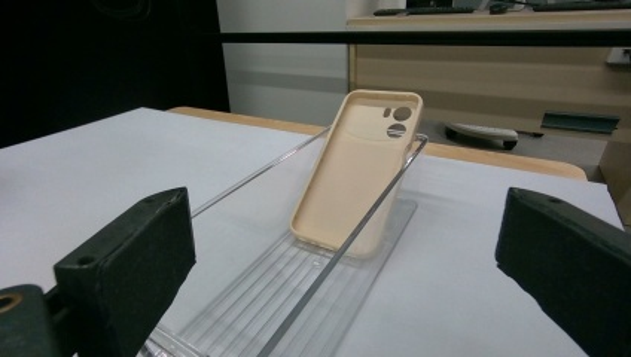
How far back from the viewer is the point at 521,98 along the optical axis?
4.016ft

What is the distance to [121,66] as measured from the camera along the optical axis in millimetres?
1376

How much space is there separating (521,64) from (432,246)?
1.216 meters

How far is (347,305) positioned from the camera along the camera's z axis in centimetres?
22.1

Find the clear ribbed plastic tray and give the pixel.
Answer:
(298, 296)

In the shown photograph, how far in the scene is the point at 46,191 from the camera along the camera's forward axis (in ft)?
1.284

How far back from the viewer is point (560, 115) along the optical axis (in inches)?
46.67

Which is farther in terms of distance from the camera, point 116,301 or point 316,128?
point 316,128

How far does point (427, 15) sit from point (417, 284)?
1.330m

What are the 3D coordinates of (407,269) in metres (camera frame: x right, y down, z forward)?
(0.072, 0.070, 0.249)

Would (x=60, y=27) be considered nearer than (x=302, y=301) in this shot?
No

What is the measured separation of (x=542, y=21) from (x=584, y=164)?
962 millimetres

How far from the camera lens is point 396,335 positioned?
0.655ft

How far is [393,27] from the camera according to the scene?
1.308 metres

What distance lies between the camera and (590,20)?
1.009 m

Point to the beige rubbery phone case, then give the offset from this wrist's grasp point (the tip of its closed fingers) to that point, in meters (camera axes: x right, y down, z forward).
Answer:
(359, 171), offset (0.033, -0.015, 0.185)

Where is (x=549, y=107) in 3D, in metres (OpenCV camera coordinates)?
(0.877, -0.265, 1.191)

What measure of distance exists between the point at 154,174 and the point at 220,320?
0.269 meters

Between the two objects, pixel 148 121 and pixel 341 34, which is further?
pixel 341 34
